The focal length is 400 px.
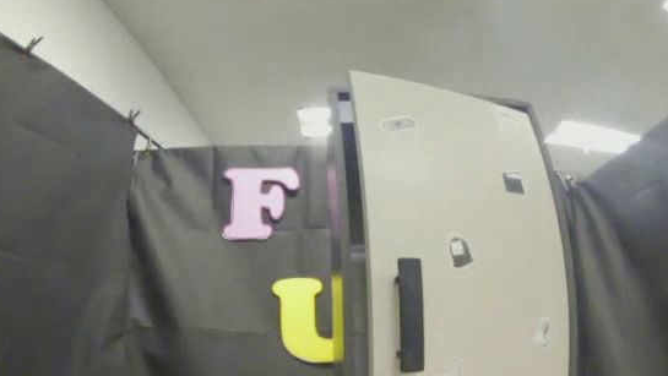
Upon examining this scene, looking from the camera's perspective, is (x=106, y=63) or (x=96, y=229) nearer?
(x=96, y=229)

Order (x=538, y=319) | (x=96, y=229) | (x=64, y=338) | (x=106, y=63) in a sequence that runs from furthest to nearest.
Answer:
1. (x=106, y=63)
2. (x=96, y=229)
3. (x=64, y=338)
4. (x=538, y=319)

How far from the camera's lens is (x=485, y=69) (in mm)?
3090

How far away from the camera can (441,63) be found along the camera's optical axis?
310.8 centimetres

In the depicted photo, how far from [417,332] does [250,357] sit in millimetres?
867

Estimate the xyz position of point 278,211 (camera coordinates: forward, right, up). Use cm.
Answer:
(156.0, -22.0, -10.4)

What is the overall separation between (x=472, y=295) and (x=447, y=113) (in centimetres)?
33.4

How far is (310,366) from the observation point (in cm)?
112.7

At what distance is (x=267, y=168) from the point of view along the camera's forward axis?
168.6 centimetres

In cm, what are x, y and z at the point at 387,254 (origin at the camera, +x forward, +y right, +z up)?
(48.8, 6.9, -9.2)

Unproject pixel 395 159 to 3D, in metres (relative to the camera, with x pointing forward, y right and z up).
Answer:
(0.556, 0.087, 0.048)

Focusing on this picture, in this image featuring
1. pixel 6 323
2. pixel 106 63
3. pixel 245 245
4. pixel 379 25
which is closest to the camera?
pixel 6 323

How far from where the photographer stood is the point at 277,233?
1.492 meters

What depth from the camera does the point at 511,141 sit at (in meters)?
0.648

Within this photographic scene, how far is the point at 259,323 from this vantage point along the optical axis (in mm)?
1246

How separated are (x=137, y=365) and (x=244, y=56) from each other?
2.875m

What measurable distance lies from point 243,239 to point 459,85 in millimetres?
2727

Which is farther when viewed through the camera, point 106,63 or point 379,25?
point 379,25

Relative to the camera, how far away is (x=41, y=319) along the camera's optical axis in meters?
0.769

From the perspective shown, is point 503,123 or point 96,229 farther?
point 96,229

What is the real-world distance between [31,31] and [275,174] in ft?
5.182

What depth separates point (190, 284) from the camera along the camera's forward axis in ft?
4.181

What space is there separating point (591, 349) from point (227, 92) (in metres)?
3.530
